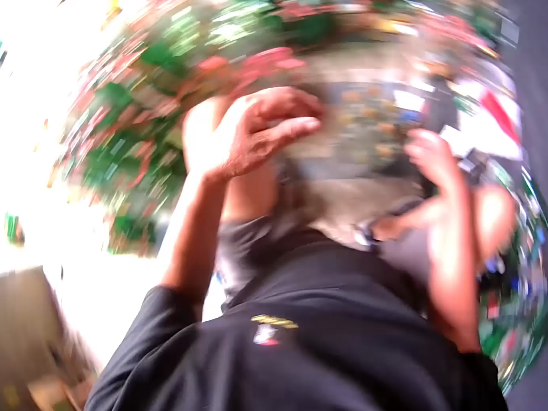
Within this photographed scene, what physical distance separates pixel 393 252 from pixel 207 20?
1005 millimetres

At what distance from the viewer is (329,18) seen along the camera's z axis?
2.650 ft

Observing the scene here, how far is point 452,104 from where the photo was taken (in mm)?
708

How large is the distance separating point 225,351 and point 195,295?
0.181 metres

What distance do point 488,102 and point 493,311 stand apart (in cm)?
83.5

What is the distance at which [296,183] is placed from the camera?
2.800 feet

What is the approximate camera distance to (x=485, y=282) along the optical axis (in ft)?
2.086

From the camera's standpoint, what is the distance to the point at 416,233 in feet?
1.484

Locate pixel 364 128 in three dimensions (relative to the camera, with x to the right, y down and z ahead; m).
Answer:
(0.263, -0.225, 0.661)

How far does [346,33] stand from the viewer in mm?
837

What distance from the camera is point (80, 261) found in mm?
745

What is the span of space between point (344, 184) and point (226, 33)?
0.670 m

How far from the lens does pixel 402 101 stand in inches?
30.26

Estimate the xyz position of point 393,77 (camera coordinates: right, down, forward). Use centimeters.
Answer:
(46.1, -49.4, 77.8)

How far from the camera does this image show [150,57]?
26.73 inches

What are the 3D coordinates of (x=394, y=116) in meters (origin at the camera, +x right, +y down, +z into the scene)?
(0.359, -0.265, 0.636)

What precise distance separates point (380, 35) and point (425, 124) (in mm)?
456

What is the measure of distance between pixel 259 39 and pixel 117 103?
51.3cm
